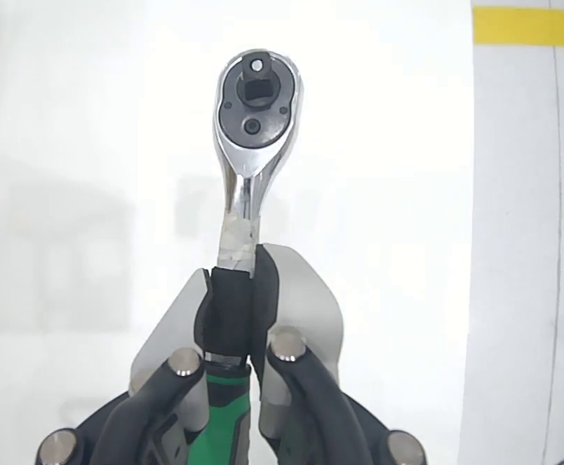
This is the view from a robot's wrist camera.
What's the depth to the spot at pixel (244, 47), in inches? Around 8.4 in.
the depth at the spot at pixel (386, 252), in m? The depth is 0.207 m.
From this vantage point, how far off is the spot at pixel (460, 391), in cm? That's 20.0 cm.
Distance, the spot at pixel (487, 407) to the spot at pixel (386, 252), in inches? approx 30.0 in
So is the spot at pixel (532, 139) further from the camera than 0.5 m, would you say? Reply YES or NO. YES
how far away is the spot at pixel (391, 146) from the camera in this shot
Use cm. I'd say 21.1 cm.
